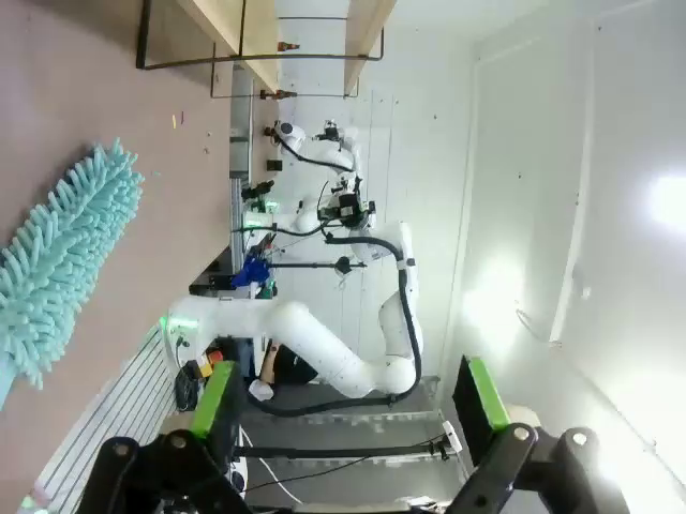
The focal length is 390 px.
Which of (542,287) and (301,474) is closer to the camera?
(542,287)

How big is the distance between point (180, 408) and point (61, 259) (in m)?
0.874

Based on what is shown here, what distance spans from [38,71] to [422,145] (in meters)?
3.426

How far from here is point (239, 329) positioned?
3.342 feet

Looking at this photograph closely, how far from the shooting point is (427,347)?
159.92 inches

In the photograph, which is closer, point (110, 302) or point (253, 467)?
point (110, 302)

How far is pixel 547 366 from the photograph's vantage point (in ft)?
7.340

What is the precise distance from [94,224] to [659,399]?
6.711 feet

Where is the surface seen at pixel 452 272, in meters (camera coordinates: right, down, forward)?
(1.091, 0.096, 3.776)

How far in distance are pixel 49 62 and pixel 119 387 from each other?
0.657 metres

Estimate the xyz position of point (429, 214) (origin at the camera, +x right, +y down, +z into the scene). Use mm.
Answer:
(812, -456, 3602)

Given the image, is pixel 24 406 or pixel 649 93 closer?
pixel 24 406

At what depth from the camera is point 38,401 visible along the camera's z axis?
28.3 cm

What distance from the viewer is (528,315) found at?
8.180 feet

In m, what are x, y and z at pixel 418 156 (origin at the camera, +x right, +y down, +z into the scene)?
(0.690, -0.972, 3.437)

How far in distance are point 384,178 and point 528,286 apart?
1.649m

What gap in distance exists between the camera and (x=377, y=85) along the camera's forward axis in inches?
127.87

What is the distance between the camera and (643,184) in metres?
1.439

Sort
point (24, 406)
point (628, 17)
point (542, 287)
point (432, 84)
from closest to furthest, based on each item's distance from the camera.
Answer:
point (24, 406), point (628, 17), point (542, 287), point (432, 84)

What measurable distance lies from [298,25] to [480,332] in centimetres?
316.8

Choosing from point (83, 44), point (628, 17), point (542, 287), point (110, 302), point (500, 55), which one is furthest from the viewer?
point (500, 55)

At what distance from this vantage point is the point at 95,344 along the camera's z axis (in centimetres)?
41.2

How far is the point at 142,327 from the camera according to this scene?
0.555 m
